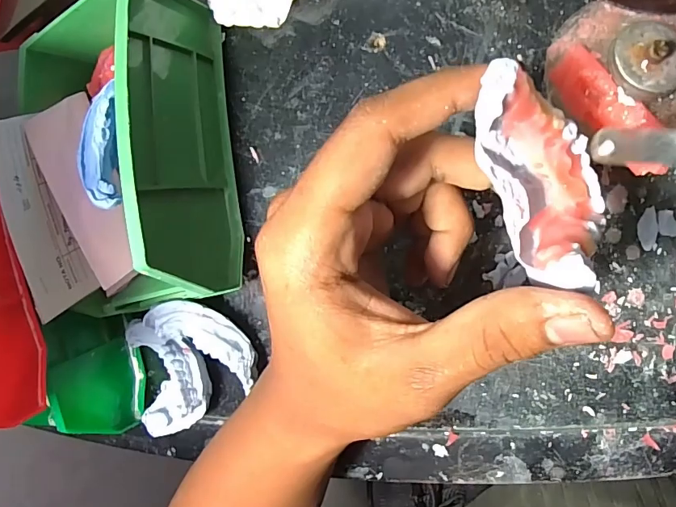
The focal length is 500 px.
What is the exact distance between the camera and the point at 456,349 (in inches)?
5.33

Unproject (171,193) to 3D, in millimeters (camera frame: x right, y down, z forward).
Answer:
(-87, -31, 246)

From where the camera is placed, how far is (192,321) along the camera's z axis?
28.0cm

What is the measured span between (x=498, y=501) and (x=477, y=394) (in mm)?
111

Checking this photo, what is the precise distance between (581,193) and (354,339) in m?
0.088

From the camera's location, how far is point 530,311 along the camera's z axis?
0.119 meters

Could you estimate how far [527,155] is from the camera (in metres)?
0.145

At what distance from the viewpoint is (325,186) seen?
142 mm

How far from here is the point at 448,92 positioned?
13.9 cm

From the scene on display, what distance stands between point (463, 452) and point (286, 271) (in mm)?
173

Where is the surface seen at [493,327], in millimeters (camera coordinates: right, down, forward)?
(41, 20, 126)

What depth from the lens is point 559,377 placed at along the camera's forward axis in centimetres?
23.1

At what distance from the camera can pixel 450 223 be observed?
18.6 cm

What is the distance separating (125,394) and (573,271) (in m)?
0.301

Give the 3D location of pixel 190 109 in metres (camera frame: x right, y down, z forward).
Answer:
(-0.084, -0.077, 0.254)

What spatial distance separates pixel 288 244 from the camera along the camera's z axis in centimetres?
14.6
